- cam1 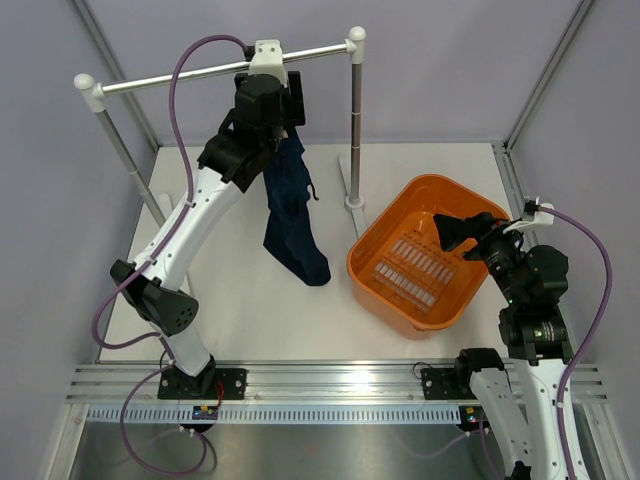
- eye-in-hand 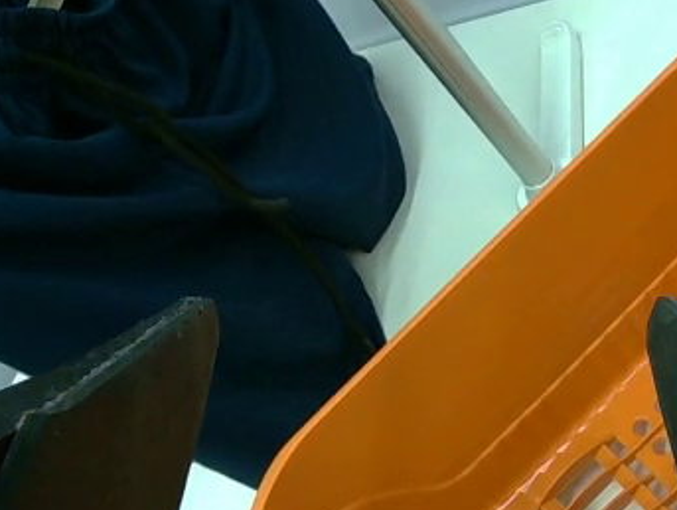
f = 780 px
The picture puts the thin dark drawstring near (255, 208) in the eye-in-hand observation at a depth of 497 millimetres.
